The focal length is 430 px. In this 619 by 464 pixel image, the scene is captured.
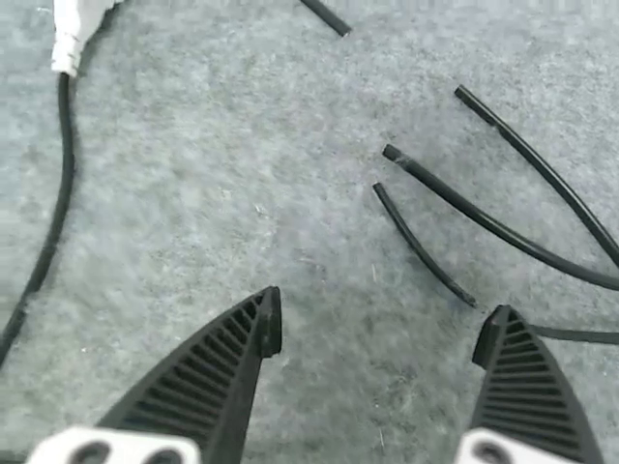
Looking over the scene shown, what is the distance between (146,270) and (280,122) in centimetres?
8.1

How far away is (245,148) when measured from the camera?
0.180 m

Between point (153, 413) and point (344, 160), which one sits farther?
point (344, 160)

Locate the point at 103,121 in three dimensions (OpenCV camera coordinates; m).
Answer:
(-0.086, -0.045, 0.176)

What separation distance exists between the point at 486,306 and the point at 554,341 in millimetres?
30

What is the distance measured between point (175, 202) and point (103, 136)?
0.130 feet

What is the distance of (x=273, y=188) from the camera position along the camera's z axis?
17.7 centimetres

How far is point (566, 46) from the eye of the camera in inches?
8.49

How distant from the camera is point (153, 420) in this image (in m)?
0.079

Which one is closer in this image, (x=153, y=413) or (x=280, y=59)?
(x=153, y=413)

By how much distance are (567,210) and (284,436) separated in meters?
0.150

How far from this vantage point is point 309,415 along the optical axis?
0.509 feet

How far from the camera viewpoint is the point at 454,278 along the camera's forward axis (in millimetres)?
176

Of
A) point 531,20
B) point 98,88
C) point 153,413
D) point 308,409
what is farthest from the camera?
point 531,20

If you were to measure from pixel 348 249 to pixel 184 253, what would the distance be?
0.208ft

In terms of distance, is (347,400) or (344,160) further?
(344,160)

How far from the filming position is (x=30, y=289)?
0.154m

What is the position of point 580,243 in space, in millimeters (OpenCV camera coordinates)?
(112, 5, 187)

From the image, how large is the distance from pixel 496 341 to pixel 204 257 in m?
0.106

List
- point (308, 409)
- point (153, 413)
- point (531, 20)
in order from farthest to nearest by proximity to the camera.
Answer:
point (531, 20) → point (308, 409) → point (153, 413)

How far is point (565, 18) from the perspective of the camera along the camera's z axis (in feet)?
0.723

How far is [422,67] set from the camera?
7.95 inches

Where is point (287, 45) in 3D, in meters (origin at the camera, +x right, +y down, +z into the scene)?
(-0.014, -0.084, 0.196)
